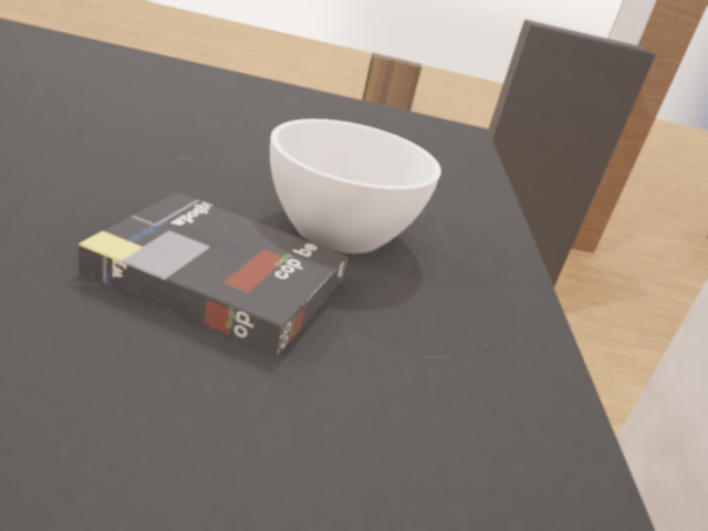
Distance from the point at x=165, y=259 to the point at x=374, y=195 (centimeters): 12.5cm
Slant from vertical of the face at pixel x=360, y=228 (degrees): 24 deg
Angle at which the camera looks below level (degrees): 29 deg
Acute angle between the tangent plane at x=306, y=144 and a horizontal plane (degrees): 78 deg
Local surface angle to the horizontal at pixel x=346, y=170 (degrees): 65 deg
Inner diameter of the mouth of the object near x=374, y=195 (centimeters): 10.7cm
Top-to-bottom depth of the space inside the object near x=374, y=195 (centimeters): 5.5cm
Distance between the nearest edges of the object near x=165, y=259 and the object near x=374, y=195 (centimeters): 1.6cm
